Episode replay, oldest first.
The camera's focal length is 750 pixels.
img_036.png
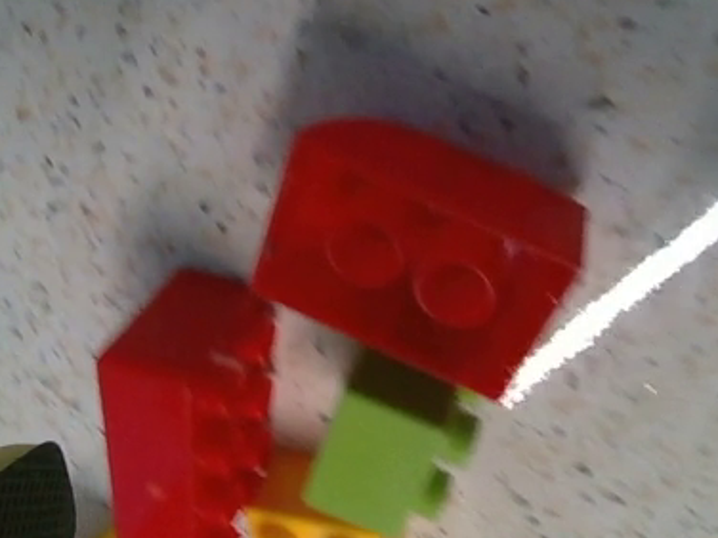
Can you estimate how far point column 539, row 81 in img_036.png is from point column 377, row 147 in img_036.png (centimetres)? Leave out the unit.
2.9
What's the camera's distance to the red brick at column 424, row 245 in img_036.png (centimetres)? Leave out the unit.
11.7
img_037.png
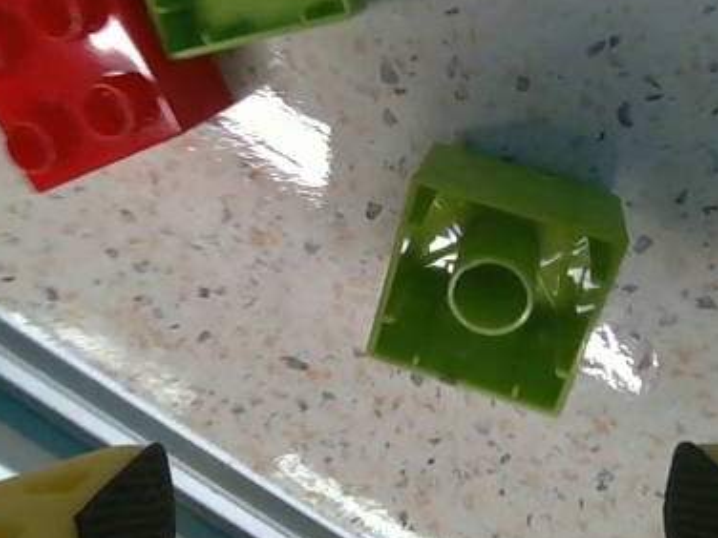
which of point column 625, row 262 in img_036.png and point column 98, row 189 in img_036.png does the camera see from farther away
point column 98, row 189 in img_036.png
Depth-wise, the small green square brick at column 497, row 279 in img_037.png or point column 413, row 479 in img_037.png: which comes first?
small green square brick at column 497, row 279 in img_037.png
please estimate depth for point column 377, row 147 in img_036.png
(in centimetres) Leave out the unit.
11.8
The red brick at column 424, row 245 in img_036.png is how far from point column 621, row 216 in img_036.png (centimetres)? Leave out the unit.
3.7
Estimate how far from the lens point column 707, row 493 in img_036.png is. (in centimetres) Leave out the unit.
15.4
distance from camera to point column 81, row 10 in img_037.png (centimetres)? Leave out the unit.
10.7
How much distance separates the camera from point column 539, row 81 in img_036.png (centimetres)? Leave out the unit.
11.9
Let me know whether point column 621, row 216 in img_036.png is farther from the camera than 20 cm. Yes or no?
No
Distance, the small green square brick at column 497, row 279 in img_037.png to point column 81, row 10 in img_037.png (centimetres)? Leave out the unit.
7.3
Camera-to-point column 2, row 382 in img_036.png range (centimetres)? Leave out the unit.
20.5
